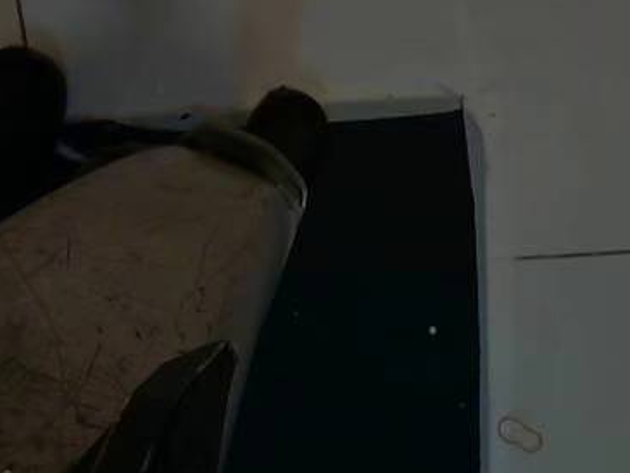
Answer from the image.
I want to know how far the tiled floor near (592, 64) is from the camera. Tell me briefly. -> Maybe 0.632 m.
Checking: how far is the surface at (598, 180) from my camera right now? Tell me briefly. -> About 0.649 m.
Distance from the tiled floor near (592, 64) to the surface at (239, 61)? Answer in a sentence. -> I'd say 0.322 m.
what's the real distance the surface at (598, 180) to the surface at (625, 202)
Answer in a sentence. -> I get 0.037 m.
Does the surface at (239, 61) fall at a range of less than 1 m from the camera? Reply YES or NO. -> YES
